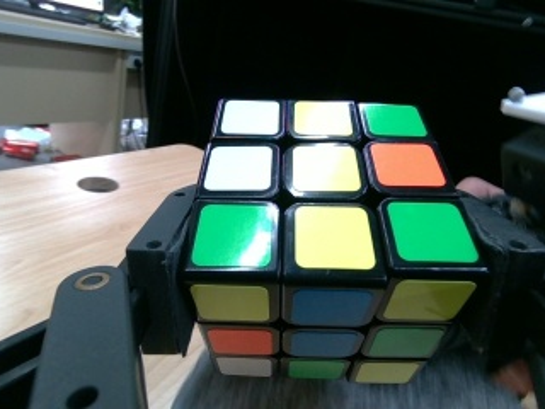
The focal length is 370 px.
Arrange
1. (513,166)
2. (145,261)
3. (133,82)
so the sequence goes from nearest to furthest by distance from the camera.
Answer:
(145,261), (513,166), (133,82)

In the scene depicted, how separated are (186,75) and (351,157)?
4.911 ft

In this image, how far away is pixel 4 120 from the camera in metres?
1.467

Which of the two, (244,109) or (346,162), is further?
(244,109)

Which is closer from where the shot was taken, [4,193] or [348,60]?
[4,193]

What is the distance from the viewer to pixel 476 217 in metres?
0.085

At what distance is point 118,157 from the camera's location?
577mm

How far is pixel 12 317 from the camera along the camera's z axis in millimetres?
263

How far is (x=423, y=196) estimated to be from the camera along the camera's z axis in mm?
88

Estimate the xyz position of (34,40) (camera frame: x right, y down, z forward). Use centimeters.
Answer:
(-92.2, -63.9, 143.9)

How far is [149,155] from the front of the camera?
611 millimetres

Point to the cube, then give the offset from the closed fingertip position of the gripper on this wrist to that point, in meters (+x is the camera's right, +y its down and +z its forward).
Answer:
(327,247), offset (0.000, 0.008, -0.031)

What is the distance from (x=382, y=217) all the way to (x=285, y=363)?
0.051 metres

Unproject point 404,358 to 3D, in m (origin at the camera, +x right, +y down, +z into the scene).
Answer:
(0.036, 0.042, 0.100)

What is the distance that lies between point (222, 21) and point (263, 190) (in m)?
1.427

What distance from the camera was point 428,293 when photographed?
7.9cm

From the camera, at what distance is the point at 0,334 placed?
249 millimetres

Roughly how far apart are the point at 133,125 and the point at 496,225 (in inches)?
84.39
